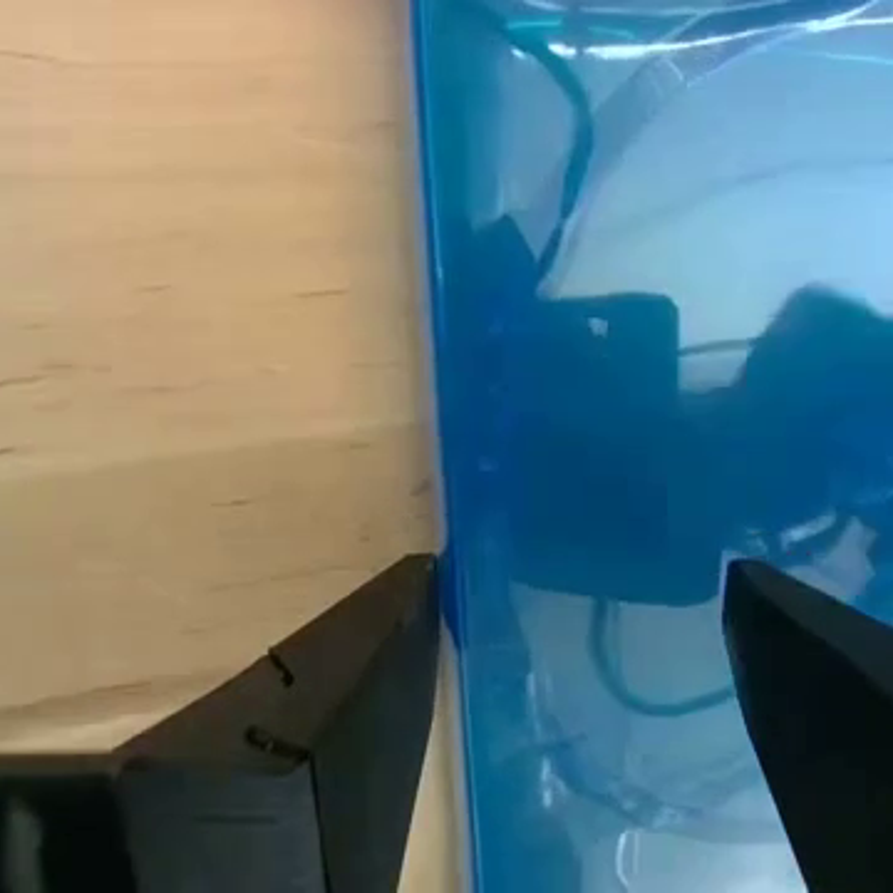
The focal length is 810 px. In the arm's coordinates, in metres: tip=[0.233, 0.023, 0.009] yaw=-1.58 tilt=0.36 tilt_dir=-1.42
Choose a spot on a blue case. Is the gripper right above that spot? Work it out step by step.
Blue case: pixel (852, 239)
Where the gripper would land: (574, 577)
Offset right in the image ≈ 0.042 m
Offset up in the image ≈ 0.045 m
Image right, in the arm's axes = (cos(yaw), sin(yaw)) = (cos(-1.58), sin(-1.58)) = (-0.009, -1.000)
Image up, in the arm's axes = (-sin(yaw), cos(yaw)) = (1.000, -0.009)
Move = offset right × image right + offset up × image up = 0.042 × (-0.009, -1.000) + 0.045 × (1.000, -0.009) = (0.045, -0.042) m
New position = tip + move = (0.233, 0.023) + (0.045, -0.042) = (0.278, -0.019) m
Length of the move = √(0.045² + (-0.042)²) = 0.062 m
Lined up (within 0.02 m)? 0.062 ≥ 0.02, so no
